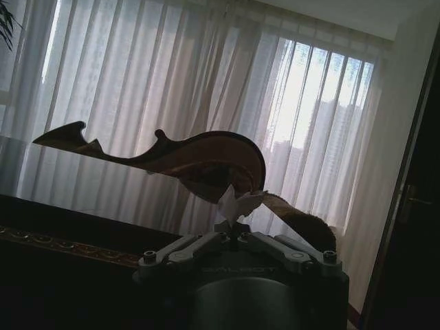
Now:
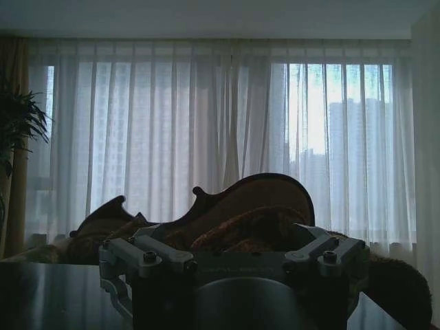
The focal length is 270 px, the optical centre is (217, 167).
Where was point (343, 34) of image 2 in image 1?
[336, 17]
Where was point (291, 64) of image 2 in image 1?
[281, 38]
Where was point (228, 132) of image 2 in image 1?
[205, 88]
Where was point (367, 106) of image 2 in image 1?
[341, 96]
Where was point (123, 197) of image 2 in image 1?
[83, 124]
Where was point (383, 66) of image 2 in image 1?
[366, 63]
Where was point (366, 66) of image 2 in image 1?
[350, 58]
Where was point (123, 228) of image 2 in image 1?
[75, 150]
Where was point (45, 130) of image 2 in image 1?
[10, 35]
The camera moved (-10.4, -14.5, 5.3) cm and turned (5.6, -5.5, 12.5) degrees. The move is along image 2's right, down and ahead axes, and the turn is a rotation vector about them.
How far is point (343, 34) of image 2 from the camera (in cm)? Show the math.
Same point in image 1: (336, 17)
Lens distortion: small
Without the rotation = (336, 17) rotated by (-5.6, 5.5, -12.5) degrees = (328, 20)
Shift in x = 328 − 343 = -15 px
Pixels from centre = 328 − 217 = 111 px
Depth = (focal length × move right − pixels from centre × move ahead) ÷ shift = (270 × (-10.4) − 111 × 5.3) ÷ (-15) = (-2808 − 588.3) ÷ (-15) = -3396.3 ÷ (-15) = 226.4 cm
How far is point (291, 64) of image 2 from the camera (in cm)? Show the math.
Same point in image 1: (281, 38)
Lens distortion: small
Without the rotation = (281, 38) rotated by (-5.6, 5.5, -12.5) degrees = (279, 53)
Shift in x = 279 − 291 = -12 px
Pixels from centre = 279 − 217 = 62 px
Depth = (focal length × move right − pixels from centre × move ahead) ÷ shift = (270 × (-10.4) − 62 × 5.3) ÷ (-12) = (-2808 − 328.6) ÷ (-12) = -3136.6 ÷ (-12) = 261.4 cm
